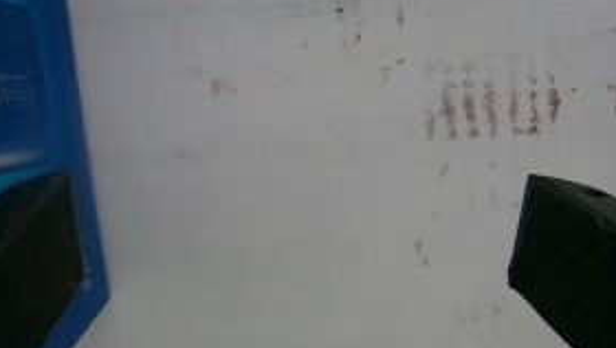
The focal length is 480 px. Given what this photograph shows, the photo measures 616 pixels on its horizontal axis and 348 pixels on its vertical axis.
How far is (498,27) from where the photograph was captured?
0.262 m

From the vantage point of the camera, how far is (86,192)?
248 millimetres

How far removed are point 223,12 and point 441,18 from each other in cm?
11.4

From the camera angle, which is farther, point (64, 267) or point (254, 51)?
point (254, 51)

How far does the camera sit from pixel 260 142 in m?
0.261

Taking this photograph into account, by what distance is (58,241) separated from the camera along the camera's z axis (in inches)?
3.28

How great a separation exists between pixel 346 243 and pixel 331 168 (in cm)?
4.4

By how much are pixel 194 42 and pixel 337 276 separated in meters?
0.153

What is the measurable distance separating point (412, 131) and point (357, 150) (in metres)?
0.031

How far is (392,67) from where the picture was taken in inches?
10.25

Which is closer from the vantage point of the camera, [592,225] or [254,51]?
[592,225]

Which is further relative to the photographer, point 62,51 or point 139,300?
point 139,300

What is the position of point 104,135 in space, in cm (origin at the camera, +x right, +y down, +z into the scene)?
(-11.2, -2.1, 25.1)

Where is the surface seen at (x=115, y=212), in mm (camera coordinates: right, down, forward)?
(-109, 22, 260)

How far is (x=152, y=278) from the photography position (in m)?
0.270

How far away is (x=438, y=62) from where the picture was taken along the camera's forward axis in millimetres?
262

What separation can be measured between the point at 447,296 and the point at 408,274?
2.7 cm

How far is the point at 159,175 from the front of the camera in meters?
0.259

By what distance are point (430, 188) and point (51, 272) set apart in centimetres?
22.5

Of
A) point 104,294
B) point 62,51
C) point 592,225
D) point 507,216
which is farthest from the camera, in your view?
point 507,216

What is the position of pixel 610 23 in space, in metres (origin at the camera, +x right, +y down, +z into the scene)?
(0.156, -0.079, 0.267)

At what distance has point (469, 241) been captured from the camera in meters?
0.284

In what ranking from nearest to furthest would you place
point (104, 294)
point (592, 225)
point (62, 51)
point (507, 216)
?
point (592, 225) → point (62, 51) → point (104, 294) → point (507, 216)
